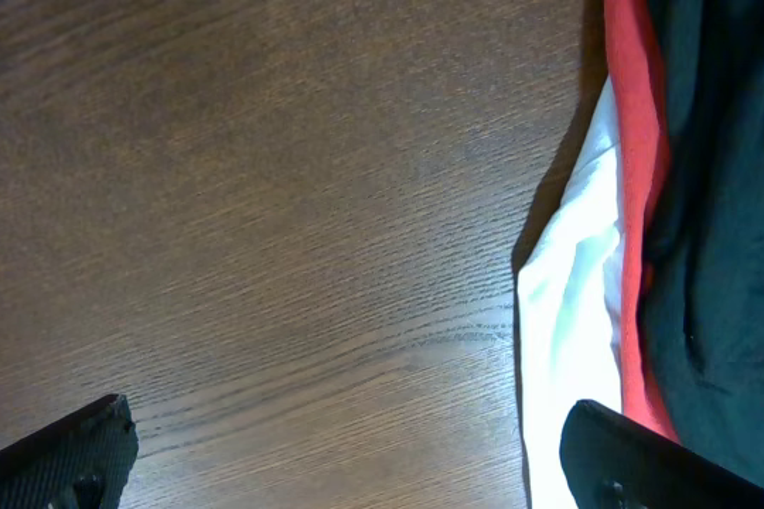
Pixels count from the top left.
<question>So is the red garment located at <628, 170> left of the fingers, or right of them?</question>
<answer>Right for the red garment located at <628, 170>.</answer>
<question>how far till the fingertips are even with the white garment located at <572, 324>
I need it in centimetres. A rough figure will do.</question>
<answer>The white garment located at <572, 324> is 11 centimetres ahead.</answer>
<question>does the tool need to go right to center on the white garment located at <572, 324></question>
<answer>yes</answer>
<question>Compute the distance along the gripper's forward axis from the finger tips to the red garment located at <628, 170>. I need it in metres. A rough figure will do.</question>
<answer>About 0.11 metres.</answer>
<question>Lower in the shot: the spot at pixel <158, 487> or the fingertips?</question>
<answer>The spot at pixel <158, 487> is lower in the shot.</answer>
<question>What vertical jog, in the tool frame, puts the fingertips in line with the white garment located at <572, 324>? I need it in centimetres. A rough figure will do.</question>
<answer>In the gripper frame, the vertical correction needed to align with the white garment located at <572, 324> is 5 centimetres down.</answer>
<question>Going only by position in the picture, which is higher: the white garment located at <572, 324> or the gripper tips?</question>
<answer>The white garment located at <572, 324> is higher in the picture.</answer>
